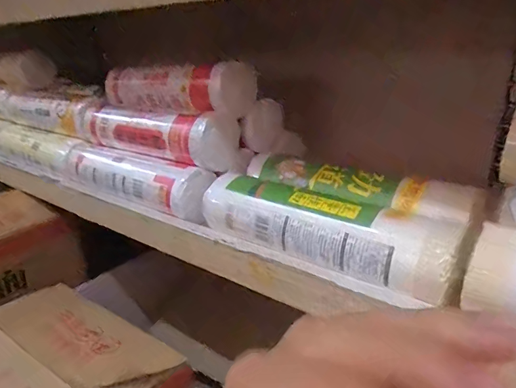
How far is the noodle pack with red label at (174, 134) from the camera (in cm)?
54.4
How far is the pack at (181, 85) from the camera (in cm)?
54.1
